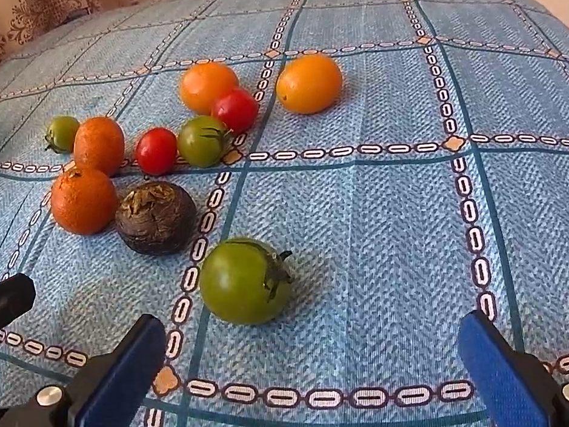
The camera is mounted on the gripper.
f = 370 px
After a vertical flip (top swapped with bottom), which half of the image would the dark brown fruit located at <158, 213> be in, right or left? left
Which of the dark brown fruit located at <158, 213> or the green fruit located at <246, 282> survives longer if the picture is cropped upward from its bottom? the dark brown fruit
Is the dark brown fruit located at <158, 213>'s center x pixel coordinate greater than the green fruit located at <246, 282>'s? no
